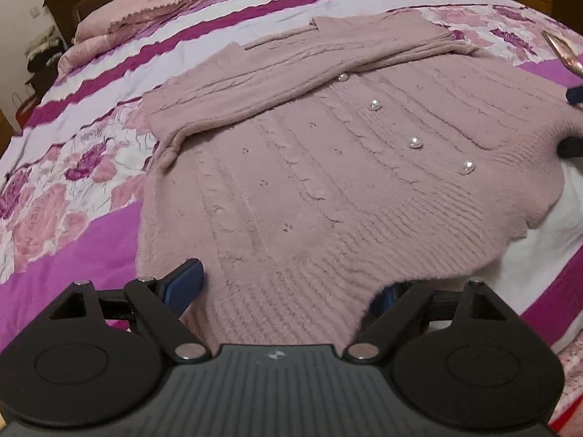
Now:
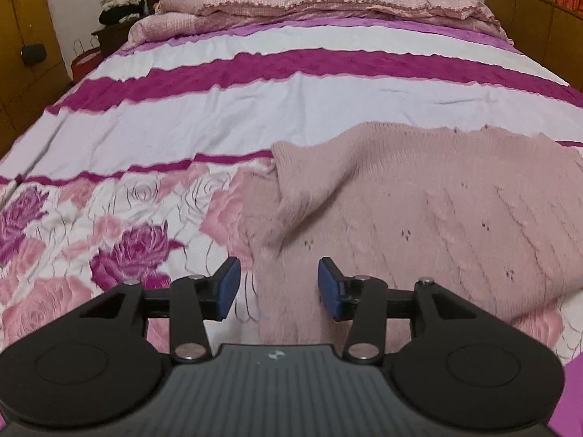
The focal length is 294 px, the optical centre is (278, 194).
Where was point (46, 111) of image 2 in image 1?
[13, 138]
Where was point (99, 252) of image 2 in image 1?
[69, 169]
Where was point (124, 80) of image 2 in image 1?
[64, 98]
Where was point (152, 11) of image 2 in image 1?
[71, 45]
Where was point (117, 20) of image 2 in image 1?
[44, 64]
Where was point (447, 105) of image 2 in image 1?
[288, 19]
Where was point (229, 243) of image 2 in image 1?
[137, 127]
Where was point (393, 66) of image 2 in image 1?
[255, 12]
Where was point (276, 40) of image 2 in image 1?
[170, 29]
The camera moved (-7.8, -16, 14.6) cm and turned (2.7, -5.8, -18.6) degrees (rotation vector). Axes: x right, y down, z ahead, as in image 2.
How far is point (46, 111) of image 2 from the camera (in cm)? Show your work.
Match in image 1: (13, 138)
Lens distortion: too large to triangulate
Depth by eye ≈ 46.9 cm
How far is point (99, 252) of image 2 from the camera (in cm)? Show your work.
Match in image 1: (69, 169)
Lens distortion: too large to triangulate
Depth by eye ≈ 22.6 cm
